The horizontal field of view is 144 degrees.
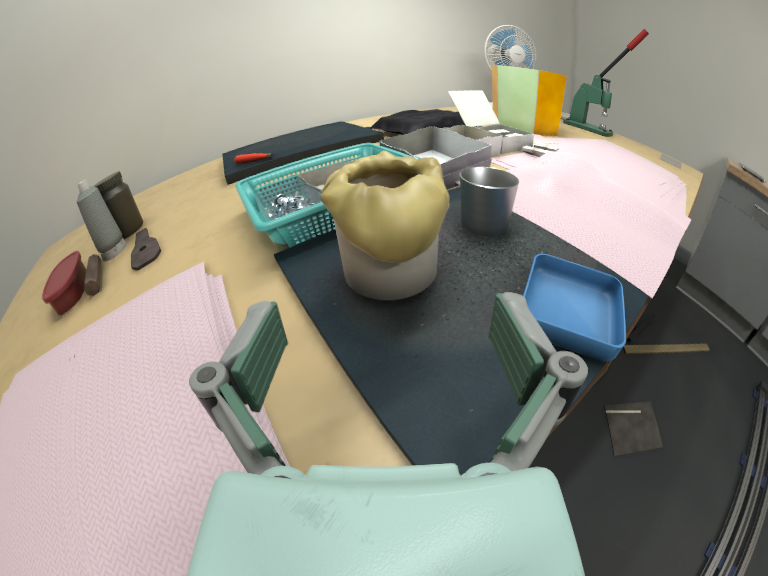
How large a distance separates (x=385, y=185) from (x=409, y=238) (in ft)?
0.350

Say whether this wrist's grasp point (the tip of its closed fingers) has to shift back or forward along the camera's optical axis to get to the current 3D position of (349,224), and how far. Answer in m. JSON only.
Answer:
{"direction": "forward", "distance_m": 0.055}

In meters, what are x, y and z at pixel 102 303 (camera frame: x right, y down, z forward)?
(-0.398, 0.022, 0.301)

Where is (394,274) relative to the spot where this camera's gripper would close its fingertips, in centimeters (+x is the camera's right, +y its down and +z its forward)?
(0.7, -2.4, 9.7)

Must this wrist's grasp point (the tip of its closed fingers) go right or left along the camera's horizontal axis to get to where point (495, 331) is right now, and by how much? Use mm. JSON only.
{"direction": "right", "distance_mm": 48}

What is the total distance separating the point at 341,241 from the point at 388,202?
0.214 feet

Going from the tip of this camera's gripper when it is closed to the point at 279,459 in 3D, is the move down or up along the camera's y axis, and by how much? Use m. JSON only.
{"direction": "down", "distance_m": 0.037}

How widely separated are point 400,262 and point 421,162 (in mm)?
87

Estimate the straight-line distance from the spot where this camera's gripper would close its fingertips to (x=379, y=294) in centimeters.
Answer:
11.2

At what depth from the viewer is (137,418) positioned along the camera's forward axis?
170 mm

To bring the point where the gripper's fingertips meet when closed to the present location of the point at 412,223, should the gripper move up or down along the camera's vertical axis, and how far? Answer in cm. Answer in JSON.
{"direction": "up", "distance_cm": 5.3}

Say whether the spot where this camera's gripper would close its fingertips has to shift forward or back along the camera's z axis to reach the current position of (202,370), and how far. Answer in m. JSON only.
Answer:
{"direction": "back", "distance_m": 0.045}

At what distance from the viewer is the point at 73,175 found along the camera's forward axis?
0.569m

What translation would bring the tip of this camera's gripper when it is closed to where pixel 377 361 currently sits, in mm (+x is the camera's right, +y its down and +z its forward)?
(-6, 38, 75)

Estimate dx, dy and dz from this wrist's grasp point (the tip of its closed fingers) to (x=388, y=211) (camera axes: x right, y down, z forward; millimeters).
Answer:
(2, -60, 45)

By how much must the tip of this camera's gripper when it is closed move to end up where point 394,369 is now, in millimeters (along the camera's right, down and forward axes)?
(6, 42, 69)

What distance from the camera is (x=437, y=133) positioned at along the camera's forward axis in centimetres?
57.0

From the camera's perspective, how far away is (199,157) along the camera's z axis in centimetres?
82.7

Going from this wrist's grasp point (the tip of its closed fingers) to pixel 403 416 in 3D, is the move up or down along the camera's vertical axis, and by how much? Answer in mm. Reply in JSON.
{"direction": "down", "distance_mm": 66}

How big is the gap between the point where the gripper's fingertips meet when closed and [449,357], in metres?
0.093
